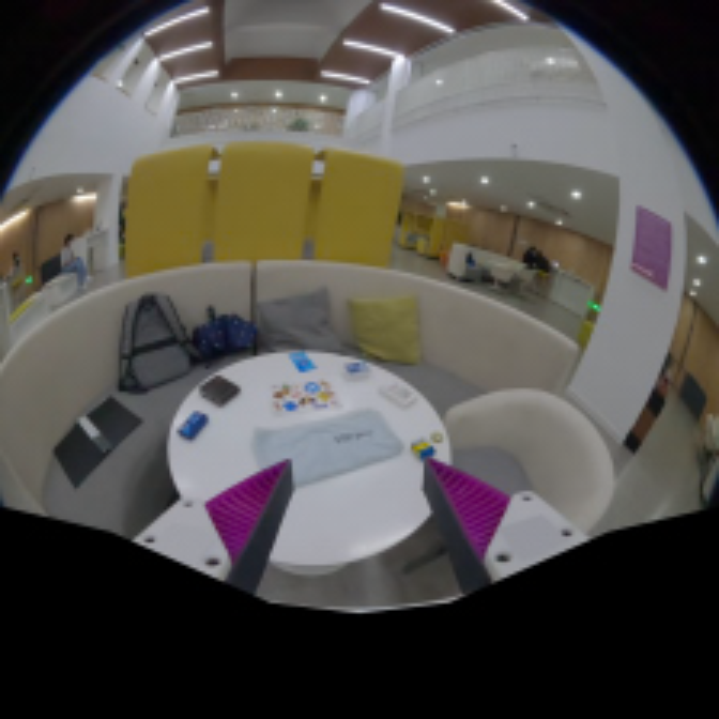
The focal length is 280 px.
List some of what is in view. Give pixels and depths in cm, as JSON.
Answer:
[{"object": "round white worktop", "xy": [322, 483], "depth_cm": 61.2}, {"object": "white chair", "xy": [531, 444], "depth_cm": 94.7}, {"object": "curved sofa", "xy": [239, 290], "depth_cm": 149.9}, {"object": "towel", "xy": [335, 447], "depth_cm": 70.3}]

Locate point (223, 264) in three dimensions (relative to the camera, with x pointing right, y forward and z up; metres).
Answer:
(-0.777, 1.399, 0.532)

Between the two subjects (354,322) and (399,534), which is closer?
(399,534)

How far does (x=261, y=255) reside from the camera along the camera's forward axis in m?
1.548

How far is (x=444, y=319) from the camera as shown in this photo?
5.252 feet

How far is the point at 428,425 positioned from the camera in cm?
83.4

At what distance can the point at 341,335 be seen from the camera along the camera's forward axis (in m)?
1.748

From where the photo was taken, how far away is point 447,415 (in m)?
1.005

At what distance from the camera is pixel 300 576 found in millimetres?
904

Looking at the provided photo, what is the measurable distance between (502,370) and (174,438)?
5.063 ft

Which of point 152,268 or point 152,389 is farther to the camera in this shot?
point 152,268

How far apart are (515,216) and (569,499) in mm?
10269

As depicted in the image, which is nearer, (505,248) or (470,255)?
(470,255)

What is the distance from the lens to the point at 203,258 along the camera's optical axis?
1.501 meters

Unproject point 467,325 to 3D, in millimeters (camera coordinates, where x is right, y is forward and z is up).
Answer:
(616, 1532, 188)

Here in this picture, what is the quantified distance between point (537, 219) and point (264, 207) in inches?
370.34

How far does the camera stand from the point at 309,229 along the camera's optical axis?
5.545 feet

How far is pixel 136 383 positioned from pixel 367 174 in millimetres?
1797
